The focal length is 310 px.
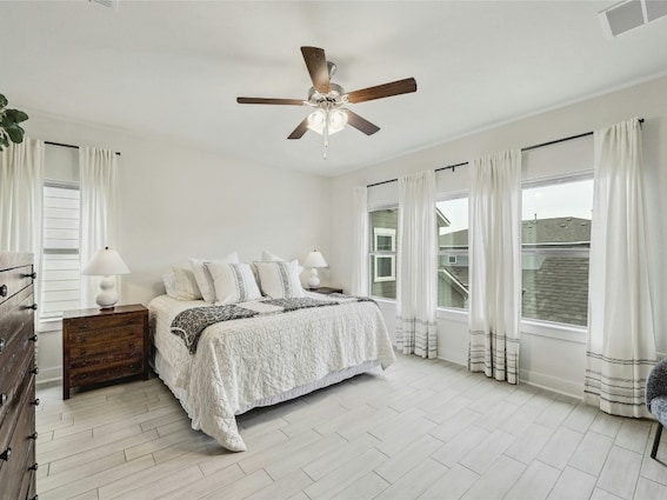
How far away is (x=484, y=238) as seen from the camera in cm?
332

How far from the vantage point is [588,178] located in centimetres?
286

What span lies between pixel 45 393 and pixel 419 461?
319 cm

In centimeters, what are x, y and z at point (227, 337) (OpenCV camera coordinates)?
(-74, 61, 213)

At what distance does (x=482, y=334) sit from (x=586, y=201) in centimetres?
156

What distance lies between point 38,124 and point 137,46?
1.81m

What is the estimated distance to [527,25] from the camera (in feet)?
6.17

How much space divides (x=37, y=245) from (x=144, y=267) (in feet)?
3.08

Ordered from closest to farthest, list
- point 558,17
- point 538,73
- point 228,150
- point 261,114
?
point 558,17 → point 538,73 → point 261,114 → point 228,150

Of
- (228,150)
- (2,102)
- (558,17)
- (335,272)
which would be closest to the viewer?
(2,102)

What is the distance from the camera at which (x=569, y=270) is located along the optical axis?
3.01 metres

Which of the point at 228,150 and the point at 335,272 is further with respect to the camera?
the point at 335,272

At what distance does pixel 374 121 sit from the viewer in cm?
315

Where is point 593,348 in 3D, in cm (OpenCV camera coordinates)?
(217, 83, 269)

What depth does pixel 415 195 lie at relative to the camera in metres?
3.95

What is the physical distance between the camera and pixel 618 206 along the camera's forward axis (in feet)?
8.40

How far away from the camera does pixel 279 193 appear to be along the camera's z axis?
4693 millimetres

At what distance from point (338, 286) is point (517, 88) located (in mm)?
3516

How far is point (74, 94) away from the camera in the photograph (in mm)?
2503

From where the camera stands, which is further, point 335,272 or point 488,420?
point 335,272

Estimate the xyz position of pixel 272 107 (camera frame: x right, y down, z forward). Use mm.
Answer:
(-559, -1285, 2770)

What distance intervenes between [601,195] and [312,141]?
2.79 m

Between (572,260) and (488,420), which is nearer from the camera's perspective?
(488,420)
